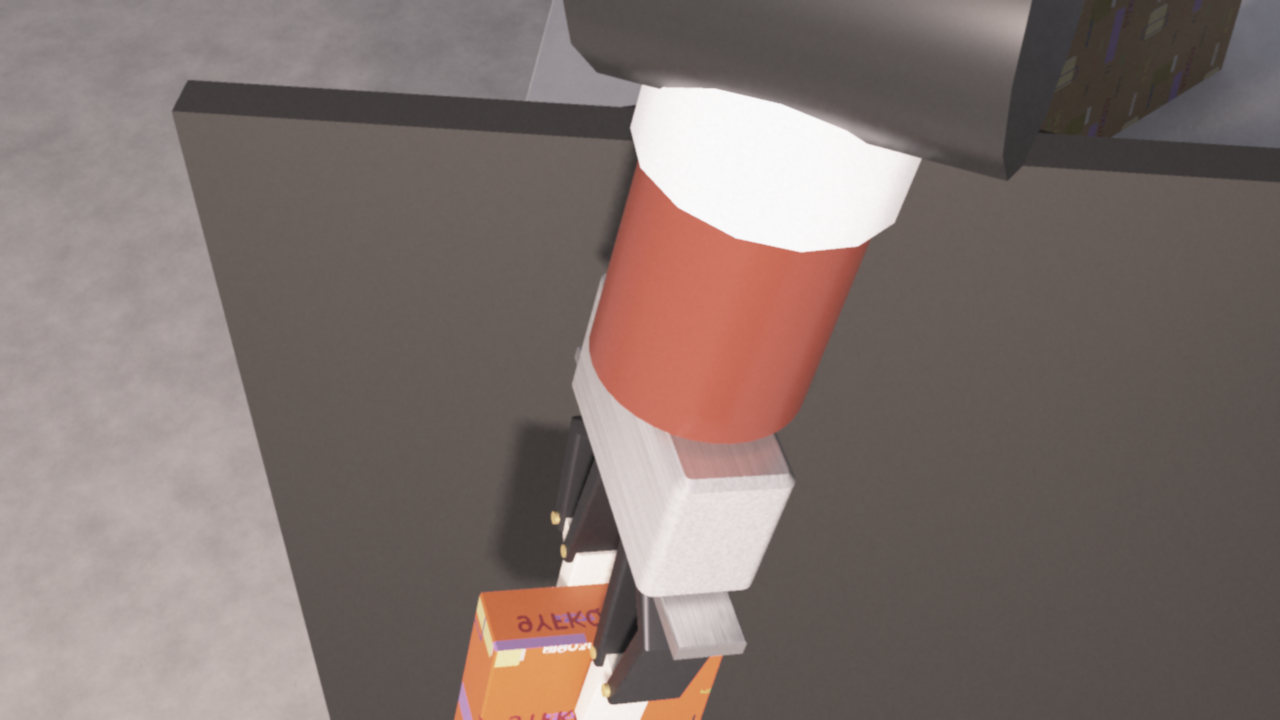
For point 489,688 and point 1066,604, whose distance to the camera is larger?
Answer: point 1066,604
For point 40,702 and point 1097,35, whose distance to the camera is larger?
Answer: point 40,702
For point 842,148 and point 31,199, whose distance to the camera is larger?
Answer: point 31,199
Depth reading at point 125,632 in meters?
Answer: about 1.751 m
